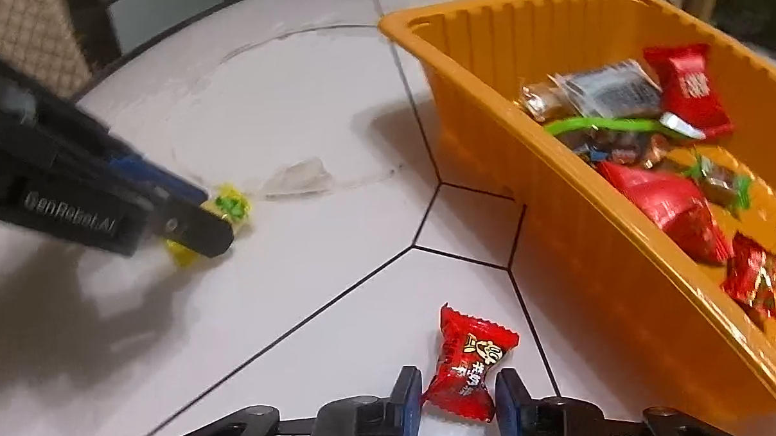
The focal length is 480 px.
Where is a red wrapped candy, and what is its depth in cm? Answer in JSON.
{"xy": [469, 364], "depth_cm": 16.2}
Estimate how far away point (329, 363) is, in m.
0.177
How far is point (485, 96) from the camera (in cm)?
17.4
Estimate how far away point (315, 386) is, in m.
0.171
